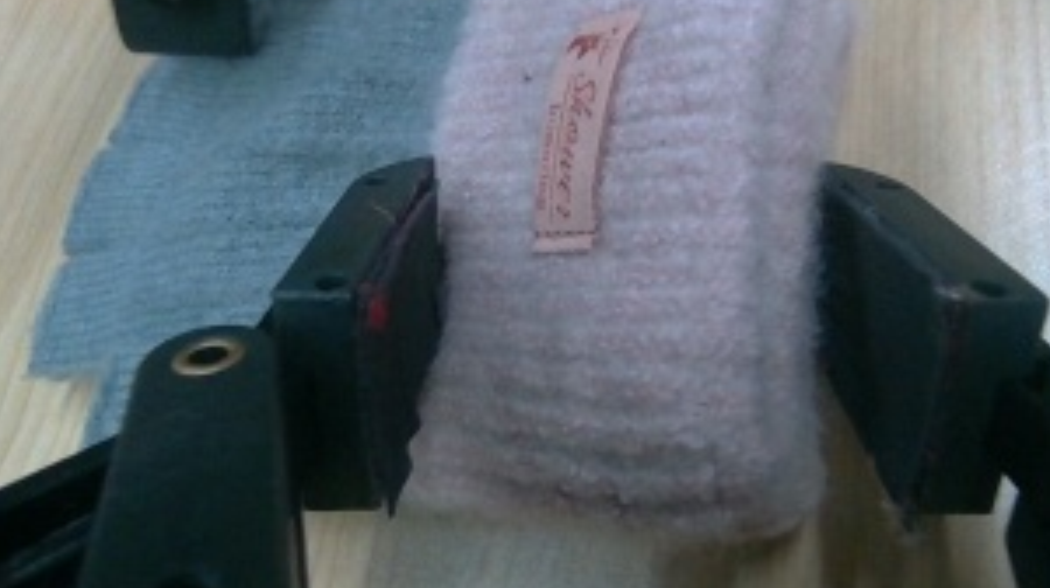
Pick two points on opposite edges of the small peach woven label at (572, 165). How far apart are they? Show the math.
Actual size ≈ 3.0 cm
Endpoints: (556, 249), (602, 19)
Size in the image = √((602 − 556)² + (249 − 19)²) = 235 px
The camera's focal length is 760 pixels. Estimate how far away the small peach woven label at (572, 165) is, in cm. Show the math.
Depth = focal length × actual size / size in the image = 760 × 3.0 / 235 = 9.7 cm
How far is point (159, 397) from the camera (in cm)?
6.2
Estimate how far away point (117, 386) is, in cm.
13.5
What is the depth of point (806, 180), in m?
0.090
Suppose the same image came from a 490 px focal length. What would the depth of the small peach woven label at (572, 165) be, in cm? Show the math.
Depth = focal length × actual size / size in the image = 490 × 3.0 / 235 = 6.3 cm
